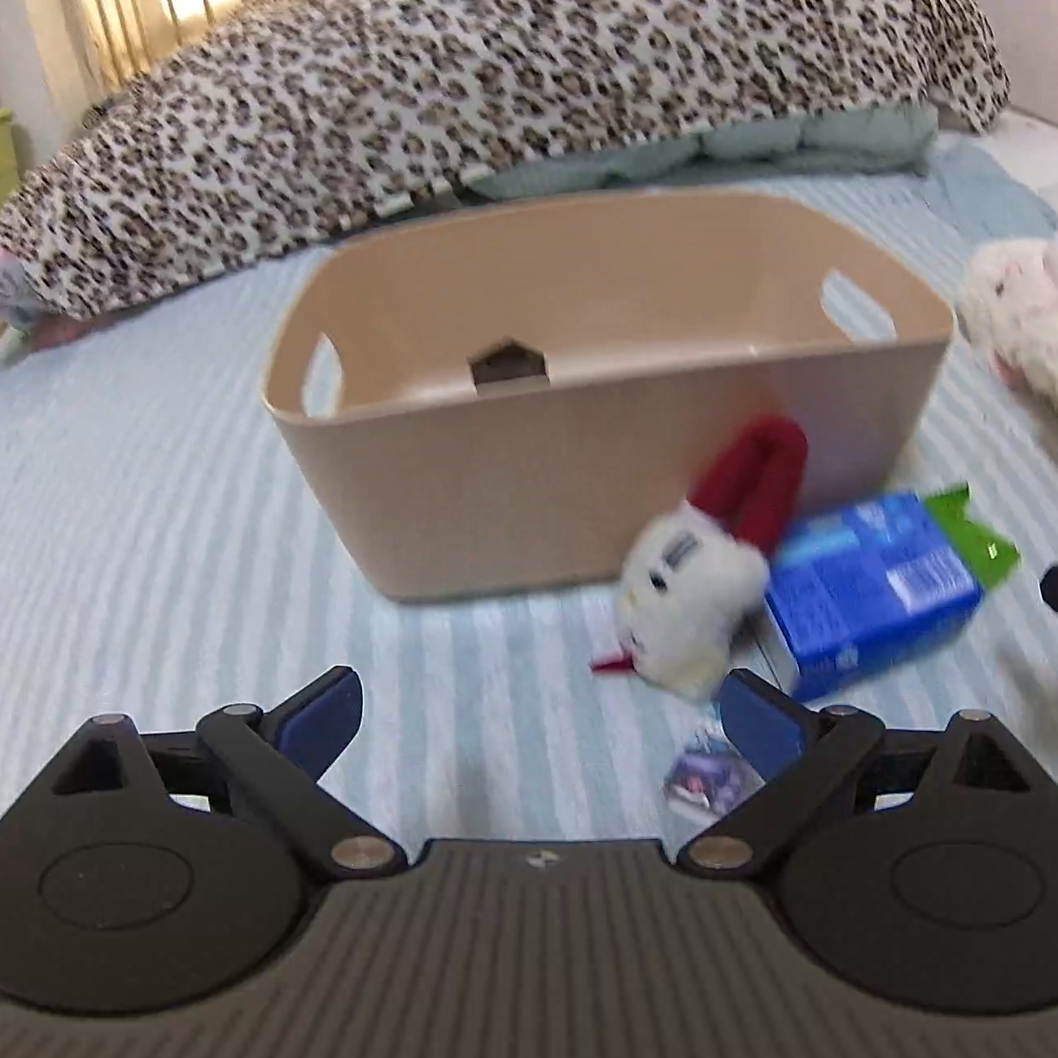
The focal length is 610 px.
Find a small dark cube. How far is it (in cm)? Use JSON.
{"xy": [508, 365], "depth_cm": 33.4}
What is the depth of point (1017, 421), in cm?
30.8
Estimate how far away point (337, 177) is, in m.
0.569
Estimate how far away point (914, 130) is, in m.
0.591
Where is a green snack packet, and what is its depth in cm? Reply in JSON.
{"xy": [978, 530], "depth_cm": 23.4}
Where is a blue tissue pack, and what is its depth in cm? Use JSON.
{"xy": [872, 591], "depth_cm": 21.2}
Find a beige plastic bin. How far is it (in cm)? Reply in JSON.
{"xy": [608, 456], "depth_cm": 21.4}
